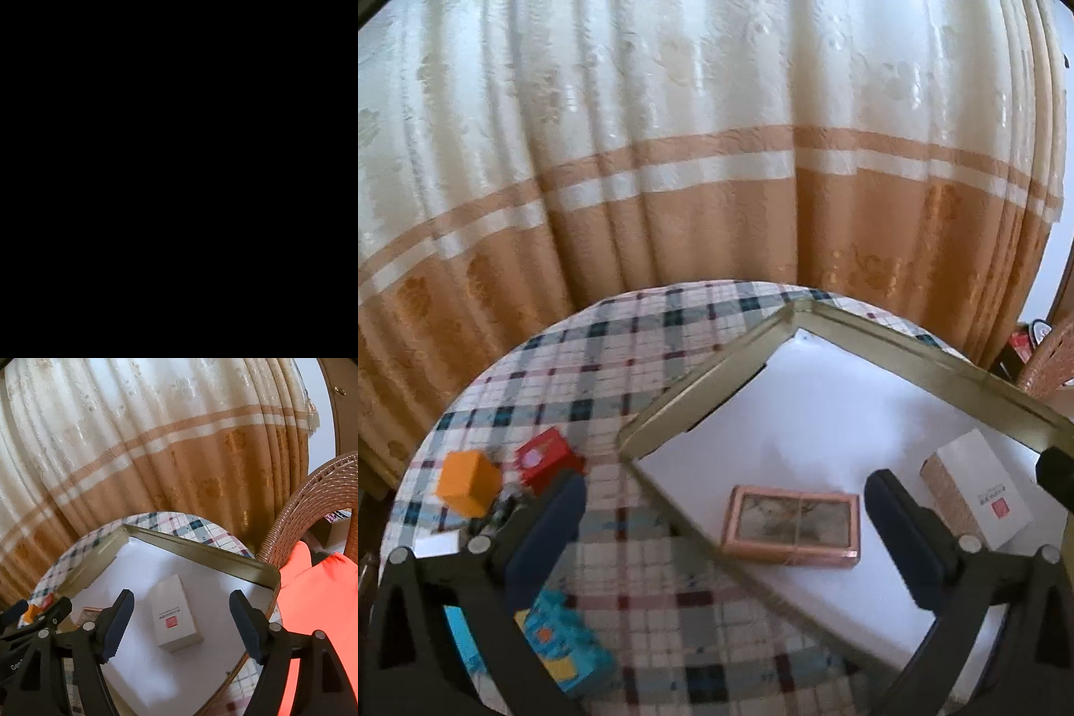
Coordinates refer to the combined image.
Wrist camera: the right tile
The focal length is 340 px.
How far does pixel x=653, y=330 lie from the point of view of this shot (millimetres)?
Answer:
346 mm.
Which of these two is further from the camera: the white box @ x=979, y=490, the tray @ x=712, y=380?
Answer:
The tray.
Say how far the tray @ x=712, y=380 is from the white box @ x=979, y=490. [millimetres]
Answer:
194 mm.
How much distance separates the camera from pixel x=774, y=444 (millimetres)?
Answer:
224 mm.
